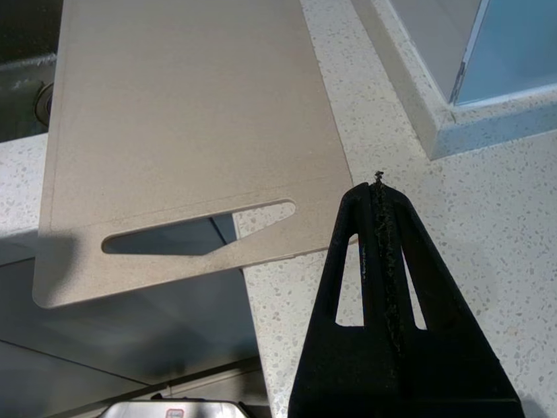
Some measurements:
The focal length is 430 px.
Depth to the surface at (201, 146), please. In millimeters, please.
366 millimetres
Please determine how far apart the surface at (511, 332) and the surface at (505, 126) are. In millimeters, please.
158 millimetres
From the camera's point of view, is the surface at (511, 332) or the surface at (551, 165) farther away?
The surface at (551, 165)
The surface at (505, 126) — depth in millimeters?
312 millimetres
Camera-to-surface at (48, 250) range in millimeters?
336 millimetres
